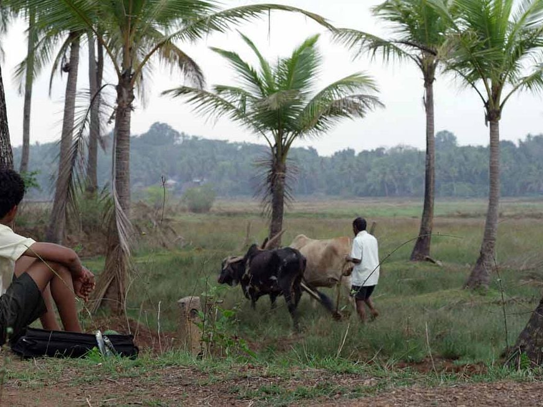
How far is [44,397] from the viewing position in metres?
5.02

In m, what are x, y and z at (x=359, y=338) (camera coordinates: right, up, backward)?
(1.06, -1.63, -9.58)

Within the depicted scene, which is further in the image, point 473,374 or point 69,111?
point 69,111

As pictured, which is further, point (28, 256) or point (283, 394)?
point (28, 256)

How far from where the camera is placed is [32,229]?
20.8 m

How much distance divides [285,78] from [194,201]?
43.4 meters

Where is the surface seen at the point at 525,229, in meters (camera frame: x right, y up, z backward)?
(11.04, -1.11, -34.63)

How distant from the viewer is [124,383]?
5399mm

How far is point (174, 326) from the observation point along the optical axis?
36.2 ft

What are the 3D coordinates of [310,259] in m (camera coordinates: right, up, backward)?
(0.66, -0.94, -13.39)

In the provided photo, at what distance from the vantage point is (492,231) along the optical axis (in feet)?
50.4

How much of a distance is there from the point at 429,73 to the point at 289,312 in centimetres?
954

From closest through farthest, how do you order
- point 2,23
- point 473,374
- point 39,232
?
point 473,374, point 39,232, point 2,23

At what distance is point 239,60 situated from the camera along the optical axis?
59.5ft

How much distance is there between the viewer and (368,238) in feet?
36.2

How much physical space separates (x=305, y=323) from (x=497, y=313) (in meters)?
2.92

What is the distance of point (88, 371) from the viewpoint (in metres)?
5.64

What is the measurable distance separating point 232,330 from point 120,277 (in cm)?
166

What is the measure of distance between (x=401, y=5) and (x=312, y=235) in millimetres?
15001

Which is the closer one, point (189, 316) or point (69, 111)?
point (189, 316)

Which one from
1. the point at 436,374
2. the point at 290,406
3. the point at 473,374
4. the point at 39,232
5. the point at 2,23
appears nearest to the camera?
the point at 290,406

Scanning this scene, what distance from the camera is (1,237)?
564 centimetres

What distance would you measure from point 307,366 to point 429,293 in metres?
9.18
